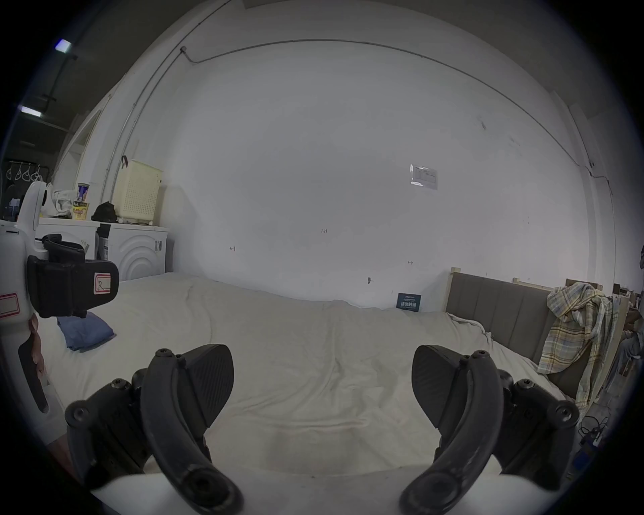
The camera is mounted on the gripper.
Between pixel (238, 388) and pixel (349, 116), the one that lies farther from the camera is pixel (349, 116).
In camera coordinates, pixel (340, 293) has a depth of 1.24 m.
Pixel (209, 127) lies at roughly 1.28 m from the camera.
